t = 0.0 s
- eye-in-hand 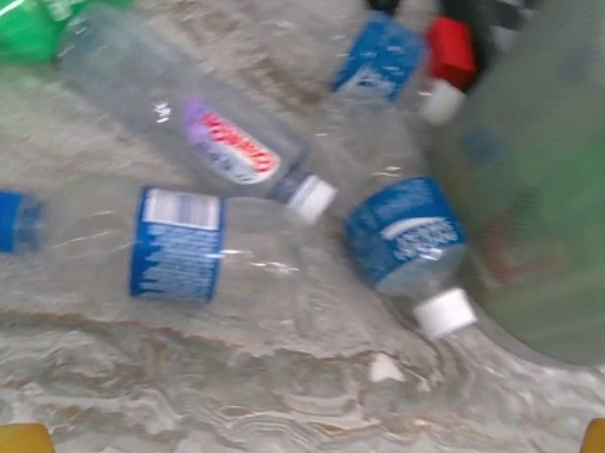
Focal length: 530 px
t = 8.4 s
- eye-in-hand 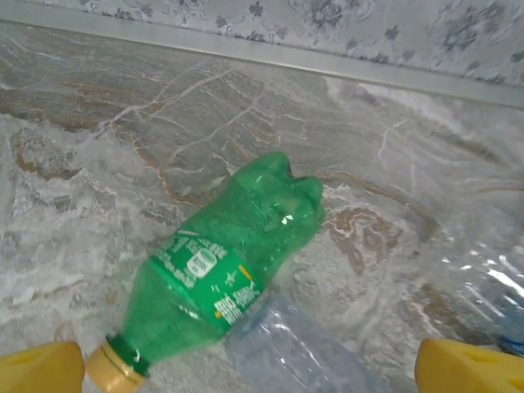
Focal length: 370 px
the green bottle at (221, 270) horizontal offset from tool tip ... left: 13 mm
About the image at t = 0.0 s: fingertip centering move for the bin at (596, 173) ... right: 131 mm, then up: 1 mm
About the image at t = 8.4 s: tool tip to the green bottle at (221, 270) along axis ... 87 mm
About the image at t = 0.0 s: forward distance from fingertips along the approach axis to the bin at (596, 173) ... 169 mm
